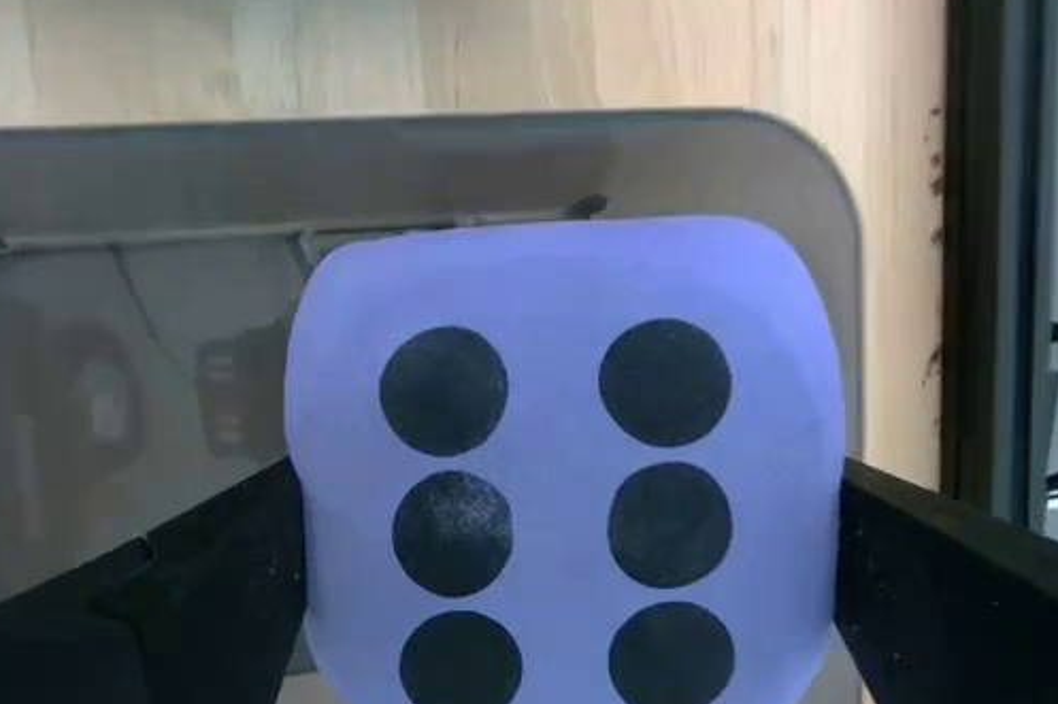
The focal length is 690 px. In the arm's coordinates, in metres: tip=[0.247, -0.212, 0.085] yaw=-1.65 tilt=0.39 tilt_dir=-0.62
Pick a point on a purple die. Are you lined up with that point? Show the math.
Purple die: at (565, 417)
Going straight down, the gripper lands at: (556, 476)
Error right in the picture ~ -0.006 m
Error up in the picture ~ 0.012 m
Picture right, in the arm's axes = (cos(yaw), sin(yaw)) = (cos(-1.65), sin(-1.65)) = (-0.079, -0.997)
Picture up, in the arm's axes = (-sin(yaw), cos(yaw)) = (0.997, -0.079)
Move = error right * picture right + error up * picture up = -0.006 * (-0.079, -0.997) + 0.012 * (0.997, -0.079) = (0.012, 0.005) m
New position = tip + move = (0.247, -0.212) + (0.012, 0.005) = (0.259, -0.207) m
Length of the move = sqrt(0.012**2 + 0.005**2) = 0.013 m
Lined up (within 0.02 m)? 0.013 < 0.02, so yes
